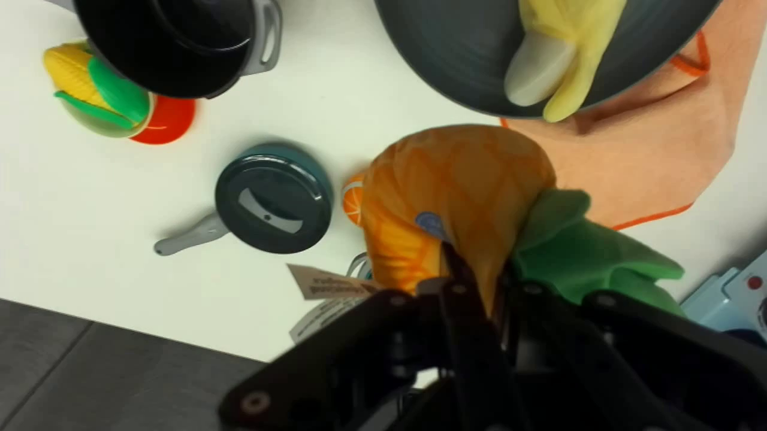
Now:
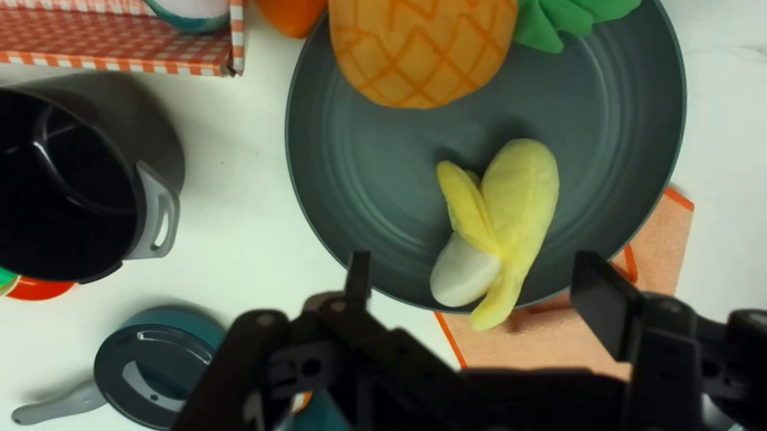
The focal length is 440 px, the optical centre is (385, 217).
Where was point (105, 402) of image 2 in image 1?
[227, 230]
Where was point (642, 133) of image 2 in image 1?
out of view
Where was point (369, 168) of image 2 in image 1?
out of view
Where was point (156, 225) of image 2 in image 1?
[263, 38]
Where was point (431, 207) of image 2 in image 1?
[501, 18]
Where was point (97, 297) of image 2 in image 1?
[208, 140]
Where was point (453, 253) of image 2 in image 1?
[528, 49]
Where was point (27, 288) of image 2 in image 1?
[151, 132]
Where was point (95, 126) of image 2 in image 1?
out of view
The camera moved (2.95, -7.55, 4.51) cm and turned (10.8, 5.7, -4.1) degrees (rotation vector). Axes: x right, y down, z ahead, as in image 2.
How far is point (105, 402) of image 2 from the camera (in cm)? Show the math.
Match in image 1: (227, 230)
Lens distortion: small
Without the rotation = (227, 230) rotated by (-10.8, -5.7, 4.1) degrees = (168, 303)
Disparity in y = 303 - 402 = -99 px
Pixels from centre = 303 - 217 = 86 px
Depth = (focal length * move down - pixels from centre * move ahead) / disparity = (440 * (-7.55) - 86 * 4.51) / (-99) = (-3322 - 387.86) / (-99) = -3709.86 / (-99) = 37.5 cm
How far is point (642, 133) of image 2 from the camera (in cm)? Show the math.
Match in image 1: out of view, so can't triangulate
Depth by eye ≈ 29.1 cm
